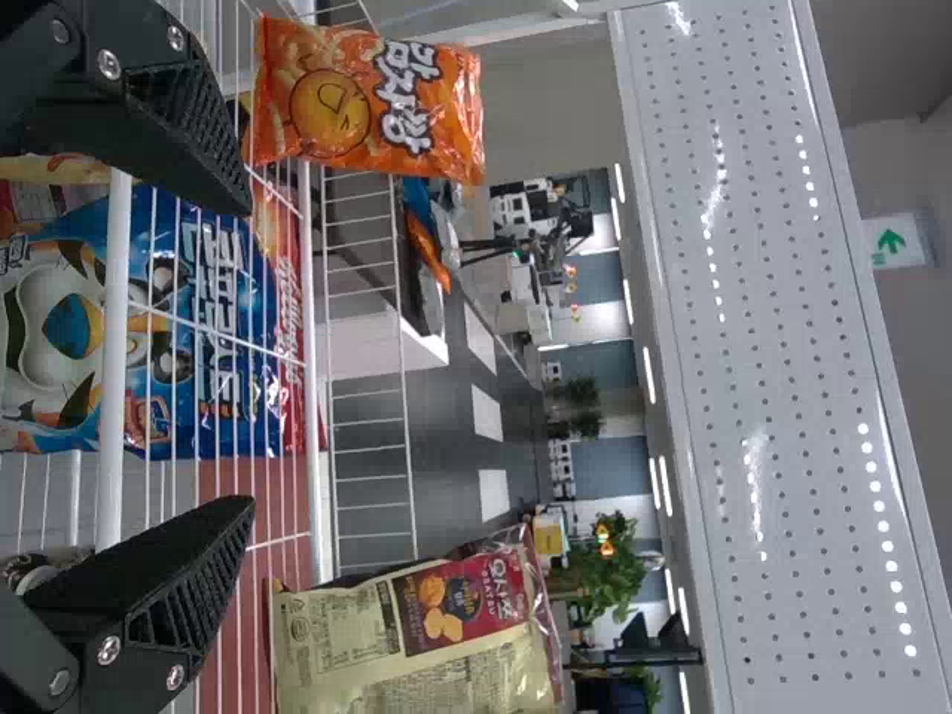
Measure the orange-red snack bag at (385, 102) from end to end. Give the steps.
True size ≈ 21.9 cm
Edges: (256, 90), (481, 111)
Size in pixels = √((481 - 256)² + (111 - 90)²) = 226 px
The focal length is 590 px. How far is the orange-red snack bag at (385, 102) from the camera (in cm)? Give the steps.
Depth = focal length · true size / size in pixels = 590 · 21.9 / 226 = 57.2 cm
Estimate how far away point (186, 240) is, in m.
0.53
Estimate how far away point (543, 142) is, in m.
2.25
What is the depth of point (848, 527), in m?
0.47
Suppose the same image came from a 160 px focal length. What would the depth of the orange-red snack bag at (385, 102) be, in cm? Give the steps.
Depth = focal length · true size / size in pixels = 160 · 21.9 / 226 = 15.5 cm
